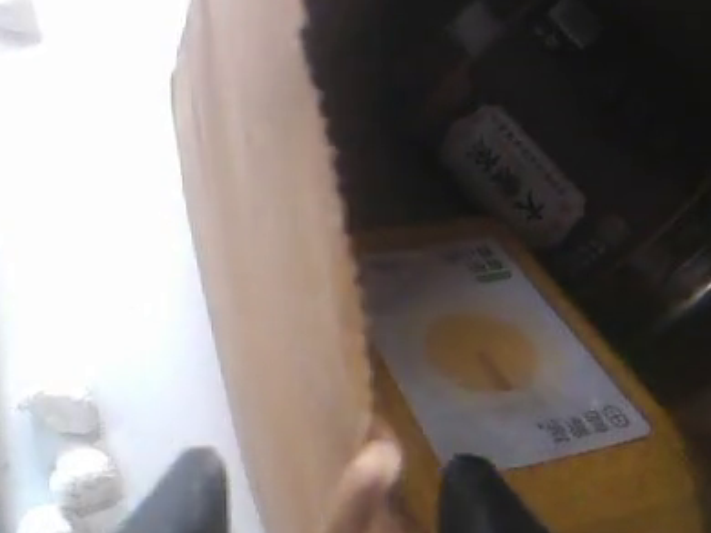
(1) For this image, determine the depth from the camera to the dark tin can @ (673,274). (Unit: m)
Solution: 0.281 m.
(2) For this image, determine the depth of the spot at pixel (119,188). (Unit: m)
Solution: 0.309 m.
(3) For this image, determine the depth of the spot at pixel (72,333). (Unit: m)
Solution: 0.293 m.
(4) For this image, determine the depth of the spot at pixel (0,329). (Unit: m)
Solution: 0.287 m.
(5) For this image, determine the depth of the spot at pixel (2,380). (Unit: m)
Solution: 0.283 m.
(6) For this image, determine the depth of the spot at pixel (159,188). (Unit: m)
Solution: 0.313 m.
